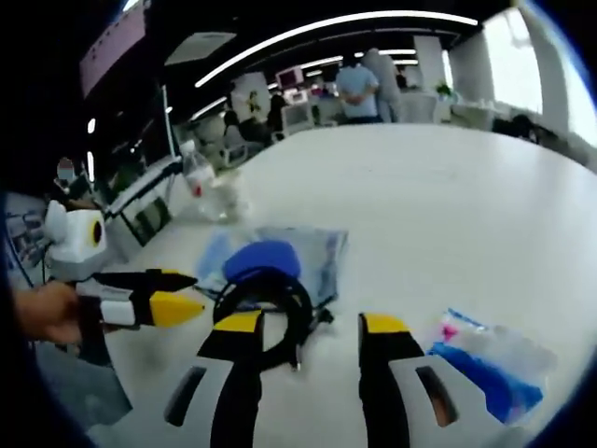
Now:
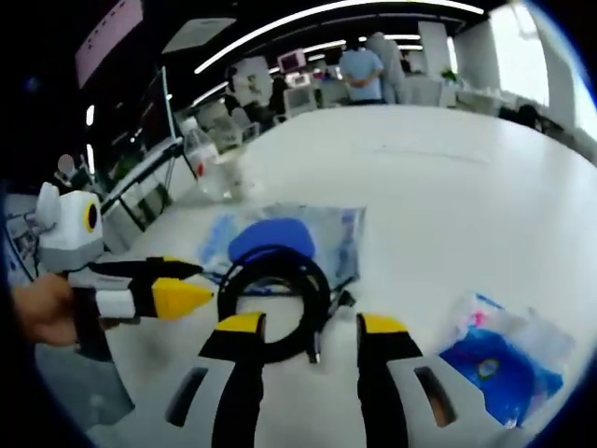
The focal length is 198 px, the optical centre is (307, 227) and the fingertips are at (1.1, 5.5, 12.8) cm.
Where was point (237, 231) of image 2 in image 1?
[231, 251]
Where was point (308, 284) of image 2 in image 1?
[292, 301]
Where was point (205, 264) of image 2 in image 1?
[202, 280]
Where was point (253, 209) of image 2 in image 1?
[247, 230]
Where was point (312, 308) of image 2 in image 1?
[296, 323]
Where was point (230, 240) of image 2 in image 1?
[225, 259]
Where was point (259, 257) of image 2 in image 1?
[251, 276]
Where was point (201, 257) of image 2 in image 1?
[197, 272]
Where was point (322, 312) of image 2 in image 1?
[304, 327]
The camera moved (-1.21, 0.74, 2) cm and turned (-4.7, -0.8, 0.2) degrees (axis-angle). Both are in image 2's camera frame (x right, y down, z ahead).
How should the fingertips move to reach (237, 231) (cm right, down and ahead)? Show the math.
Match in image 1: (231, 251)
Lens distortion: small
Corrected for the turn = (231, 251) rotated by (4.7, 0.8, -0.2) degrees = (235, 235)
Disparity in y = 235 - 231 = 4 px, too small to triangulate
Estimated depth ≈ 26.0 cm
Right of the camera ≈ -9.7 cm
Down from the camera ≈ 0.5 cm
From the fingertips = (right, down, depth) - fingertips = (-9.7, 0.5, 26.0) - (1.1, 5.5, 12.8) = (-10.8, -5.0, 13.2) cm
Between the fingers? no
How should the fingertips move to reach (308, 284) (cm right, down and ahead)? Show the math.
Match in image 1: (292, 301)
Lens distortion: small
Corrected for the turn = (292, 301) rotated by (4.7, 0.8, -0.2) degrees = (295, 283)
Disparity in x = 295 - 308 = -13 px
Pixels from centre = 295 - 307 = -12 px
Depth = (focal length * move right - pixels from centre * move ahead) / disparity = (198 * (-1.21) - (-12) * 2) / (-13) = (-239.58 - (-24)) / (-13) = -215.58 / (-13) = 16.6 cm
Right of the camera = (x - centre x) * depth / focal length = (308 - 307) * 16.6 / 198 = 0.1 cm
Down from the camera = (y - centre y) * depth / focal length = (284 - 227) * 16.6 / 198 = 4.8 cm
From the fingertips = (right, down, depth) - fingertips = (0.1, 4.8, 16.6) - (1.1, 5.5, 12.8) = (-1.0, -0.7, 3.8) cm
Between the fingers? no
